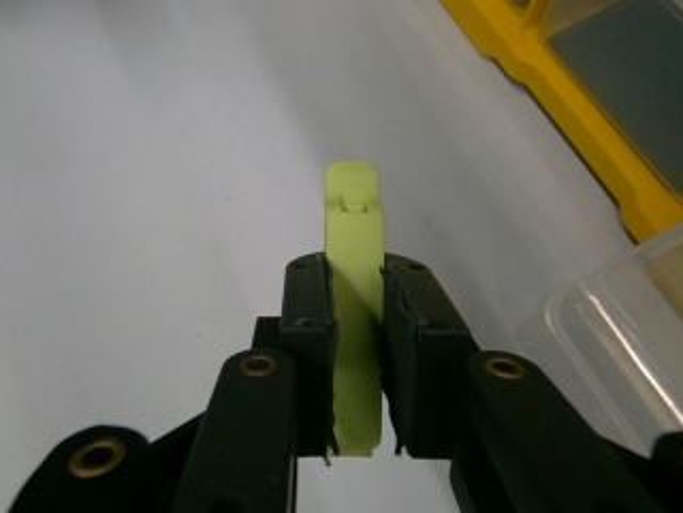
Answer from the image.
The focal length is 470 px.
Please estimate how far point (144, 82) lies from the lime-green plastic clip seen at (353, 278). In inches, please.
=> 9.5 inches
Estimate how far from the lens the lime-green plastic clip seen at (353, 278) is. In inches, please.
=> 3.5 inches
Farther one, point (144, 82) or point (628, 251)?
=> point (144, 82)
